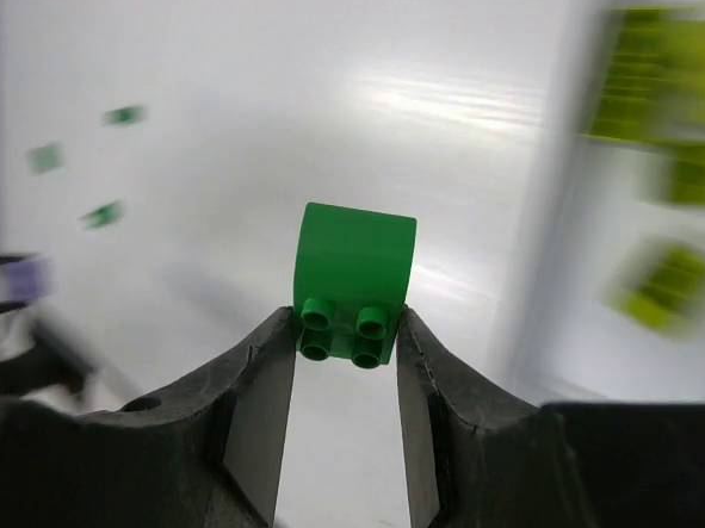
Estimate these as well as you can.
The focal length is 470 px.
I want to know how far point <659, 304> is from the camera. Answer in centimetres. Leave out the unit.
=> 25.2
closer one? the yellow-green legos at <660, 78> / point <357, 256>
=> point <357, 256>
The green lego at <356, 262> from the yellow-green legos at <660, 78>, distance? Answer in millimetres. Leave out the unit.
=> 214
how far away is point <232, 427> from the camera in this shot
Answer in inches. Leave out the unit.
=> 3.0
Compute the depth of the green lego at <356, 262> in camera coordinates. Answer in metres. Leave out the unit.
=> 0.130
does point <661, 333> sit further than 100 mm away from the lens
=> Yes.
